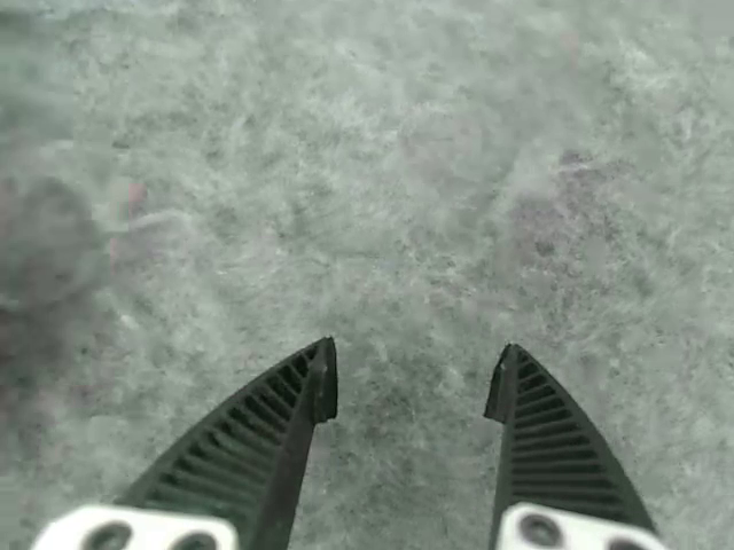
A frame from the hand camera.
[INFO] pixel x=20, y=124 range from camera: 14 cm.
[INFO] range to pixel x=622, y=394: 15 cm.
[INFO] more remote of pixel x=624, y=212 and pixel x=129, y=405: Pixel x=624, y=212.
[INFO] depth at pixel x=122, y=344: 13 cm.
